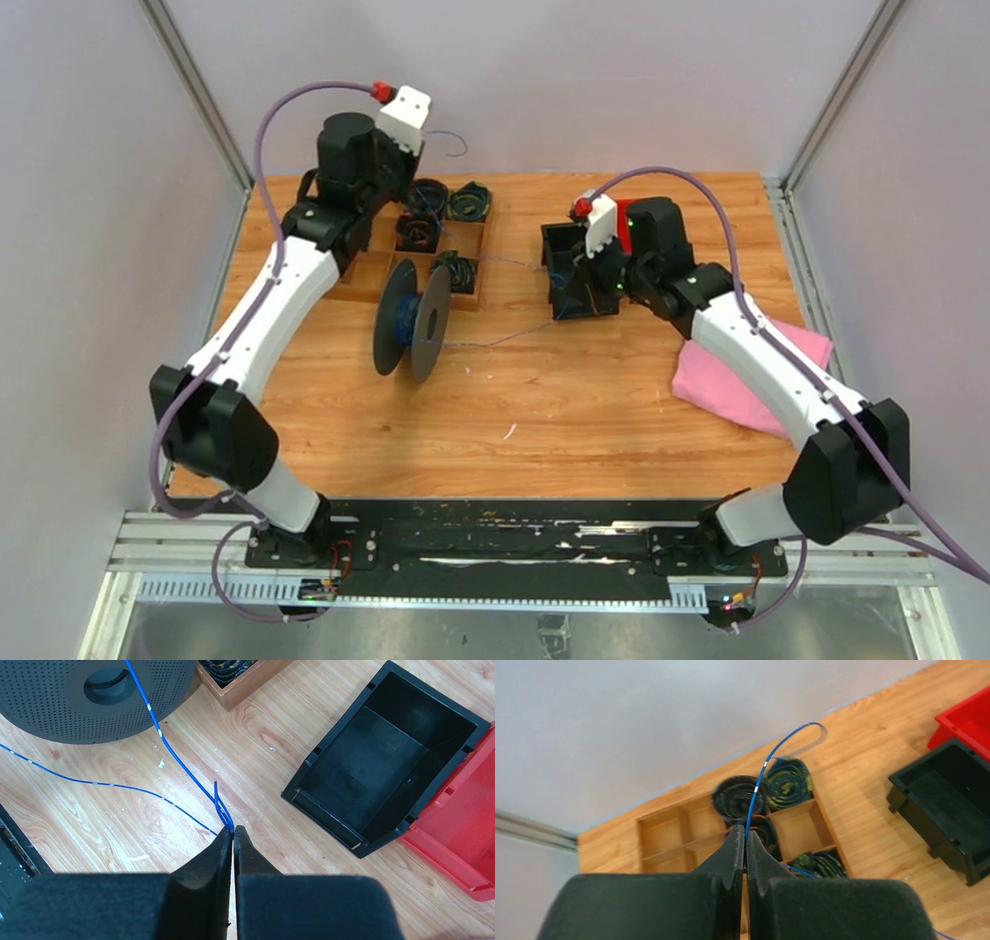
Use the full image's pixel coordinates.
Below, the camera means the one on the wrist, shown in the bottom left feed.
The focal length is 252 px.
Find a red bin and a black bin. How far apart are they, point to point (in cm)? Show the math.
Red bin: at (461, 835), depth ≈ 30.7 cm
Black bin: at (379, 776), depth ≈ 32.5 cm
Difference across the image ≈ 11.8 cm
Depth difference = 32.5 - 30.7 = 1.8 cm
Total distance = √(difference across the image² + depth difference²) = √(11.8² + 1.8²) = 11.9 cm
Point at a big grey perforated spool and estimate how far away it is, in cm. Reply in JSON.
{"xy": [87, 695], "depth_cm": 26.9}
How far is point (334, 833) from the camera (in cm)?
29.5
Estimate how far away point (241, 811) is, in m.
0.343
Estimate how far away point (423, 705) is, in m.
0.269
